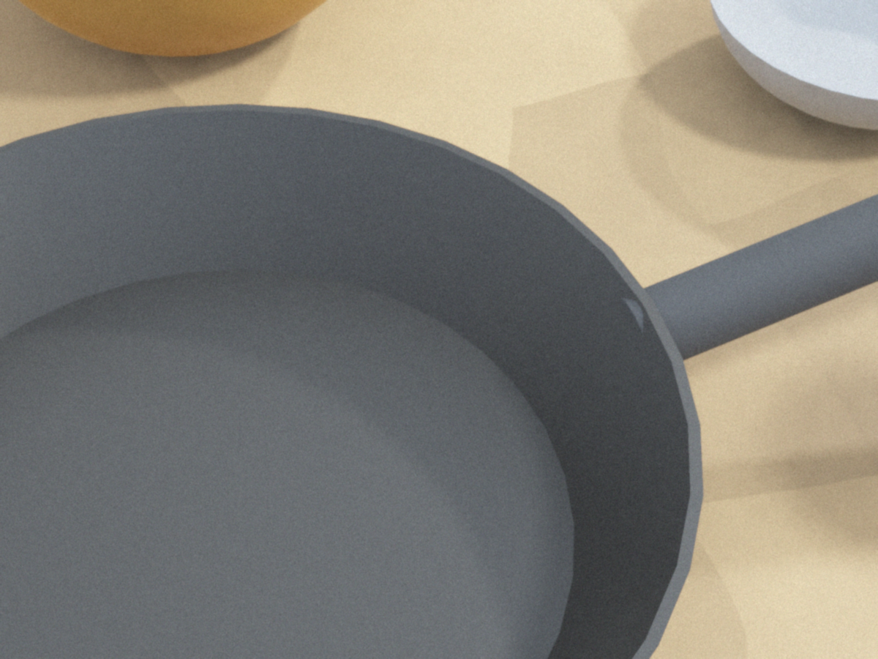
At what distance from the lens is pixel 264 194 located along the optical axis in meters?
0.445

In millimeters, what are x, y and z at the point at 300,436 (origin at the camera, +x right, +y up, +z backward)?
(-37, -29, -409)

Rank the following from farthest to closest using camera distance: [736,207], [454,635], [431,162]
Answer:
[736,207]
[431,162]
[454,635]

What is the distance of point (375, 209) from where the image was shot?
0.440 m

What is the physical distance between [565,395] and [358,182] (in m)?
0.090

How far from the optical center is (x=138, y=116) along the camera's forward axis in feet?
1.431

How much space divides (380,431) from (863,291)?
0.154m

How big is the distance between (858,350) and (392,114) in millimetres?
173

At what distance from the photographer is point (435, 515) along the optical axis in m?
0.392

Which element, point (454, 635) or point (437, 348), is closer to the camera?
point (454, 635)

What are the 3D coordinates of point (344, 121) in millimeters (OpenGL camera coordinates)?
(-27, 60, -436)

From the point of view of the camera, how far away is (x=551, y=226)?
0.412 meters

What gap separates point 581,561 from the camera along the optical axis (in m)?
0.379

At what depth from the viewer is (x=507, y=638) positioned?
1.204 feet

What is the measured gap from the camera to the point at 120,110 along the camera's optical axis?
1.671 ft

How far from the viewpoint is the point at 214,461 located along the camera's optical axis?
40.3cm

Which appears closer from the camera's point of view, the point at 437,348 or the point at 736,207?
the point at 437,348

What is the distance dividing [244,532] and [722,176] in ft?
0.661

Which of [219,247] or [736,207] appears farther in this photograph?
[736,207]

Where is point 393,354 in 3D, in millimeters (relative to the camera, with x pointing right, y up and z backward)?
(-13, -7, -430)

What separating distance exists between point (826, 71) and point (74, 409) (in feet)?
0.915

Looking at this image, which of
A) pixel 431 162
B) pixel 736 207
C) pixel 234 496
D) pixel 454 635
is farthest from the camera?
pixel 736 207
